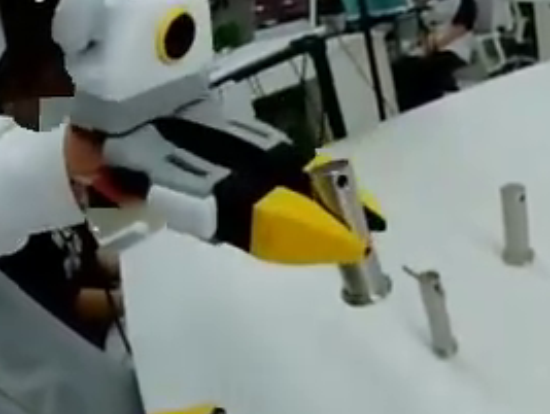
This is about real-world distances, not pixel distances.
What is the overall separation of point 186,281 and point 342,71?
6.013 ft

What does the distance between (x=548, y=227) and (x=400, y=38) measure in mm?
2254

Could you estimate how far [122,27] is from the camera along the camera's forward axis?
0.18 m

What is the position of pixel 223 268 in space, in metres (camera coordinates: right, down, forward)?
(-0.056, 0.063, 0.464)

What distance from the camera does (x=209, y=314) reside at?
0.40 m

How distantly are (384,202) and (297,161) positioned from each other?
27.6 centimetres

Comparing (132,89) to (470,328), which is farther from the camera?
(470,328)

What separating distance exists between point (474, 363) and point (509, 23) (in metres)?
3.38

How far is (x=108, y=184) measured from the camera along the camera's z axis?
224 mm

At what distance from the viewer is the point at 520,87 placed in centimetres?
70.1

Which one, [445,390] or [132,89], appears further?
[445,390]

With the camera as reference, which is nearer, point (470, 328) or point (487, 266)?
point (470, 328)

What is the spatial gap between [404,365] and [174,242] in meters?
0.38

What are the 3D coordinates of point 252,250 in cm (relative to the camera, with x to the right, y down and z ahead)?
(-1.0, 1.8, 18.4)

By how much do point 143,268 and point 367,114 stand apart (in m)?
1.79

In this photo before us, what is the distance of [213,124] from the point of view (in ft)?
0.76

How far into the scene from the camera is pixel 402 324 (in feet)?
0.97

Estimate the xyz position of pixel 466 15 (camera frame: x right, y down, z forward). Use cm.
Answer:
(103.6, -114.9, 223.1)

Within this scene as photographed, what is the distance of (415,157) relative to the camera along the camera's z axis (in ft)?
1.80

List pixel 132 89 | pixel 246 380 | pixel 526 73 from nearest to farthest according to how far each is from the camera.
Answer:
pixel 132 89 → pixel 246 380 → pixel 526 73

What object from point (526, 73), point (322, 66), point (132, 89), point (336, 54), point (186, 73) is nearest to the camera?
point (132, 89)

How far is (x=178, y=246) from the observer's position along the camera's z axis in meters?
0.56

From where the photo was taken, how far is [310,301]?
1.183 feet
